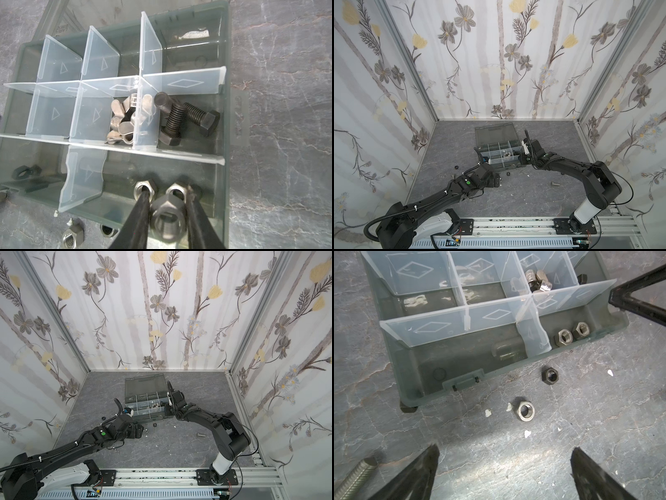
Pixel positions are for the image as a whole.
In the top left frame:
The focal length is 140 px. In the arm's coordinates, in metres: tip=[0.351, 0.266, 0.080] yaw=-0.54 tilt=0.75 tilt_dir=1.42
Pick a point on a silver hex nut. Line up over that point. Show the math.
Silver hex nut: pixel (168, 217)
Spot straight below the gripper: (165, 199)
Error right in the image ≈ 0.003 m
Error up in the image ≈ -0.009 m
Image right, in the arm's axes = (cos(yaw), sin(yaw)) = (cos(-0.54), sin(-0.54)) = (0.858, -0.514)
Image up, in the arm's axes = (-sin(yaw), cos(yaw)) = (0.514, 0.858)
Move = error right × image right + error up × image up = 0.003 × (0.858, -0.514) + (-0.009) × (0.514, 0.858) = (-0.002, -0.009) m
New position = tip + move = (0.351, 0.266) + (-0.002, -0.009) = (0.349, 0.257) m
Distance to move = √((-0.002)² + (-0.009)²) = 0.009 m
Lined up before moving (within 0.02 m)? 0.009 < 0.02, so yes
